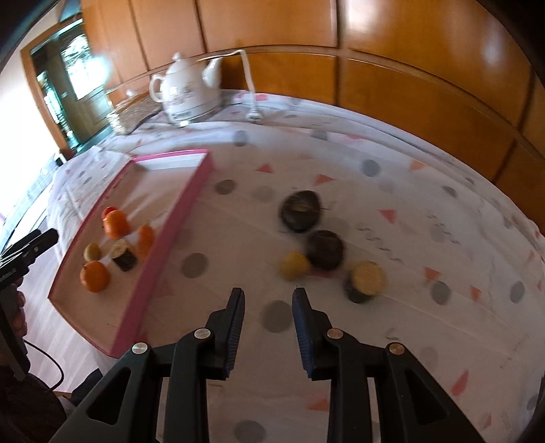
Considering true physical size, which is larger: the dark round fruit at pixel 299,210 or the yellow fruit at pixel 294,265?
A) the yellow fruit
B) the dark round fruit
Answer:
B) the dark round fruit
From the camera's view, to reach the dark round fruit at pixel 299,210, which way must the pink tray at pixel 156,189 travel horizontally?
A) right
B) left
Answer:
A) right
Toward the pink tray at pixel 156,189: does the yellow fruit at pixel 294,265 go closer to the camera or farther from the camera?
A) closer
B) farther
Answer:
B) farther
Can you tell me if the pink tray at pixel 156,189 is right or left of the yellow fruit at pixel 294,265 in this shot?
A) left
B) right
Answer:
A) left
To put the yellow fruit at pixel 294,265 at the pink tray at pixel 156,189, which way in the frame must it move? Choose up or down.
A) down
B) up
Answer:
B) up
